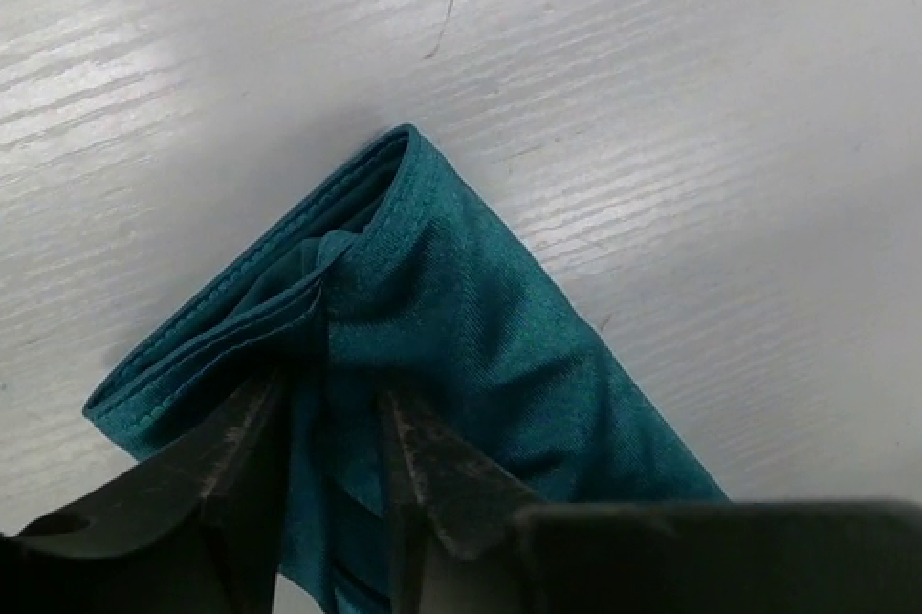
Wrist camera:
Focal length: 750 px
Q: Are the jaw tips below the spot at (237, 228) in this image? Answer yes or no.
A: Yes
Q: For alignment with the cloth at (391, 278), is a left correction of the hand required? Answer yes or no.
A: No
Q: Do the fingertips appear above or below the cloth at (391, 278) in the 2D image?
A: Below
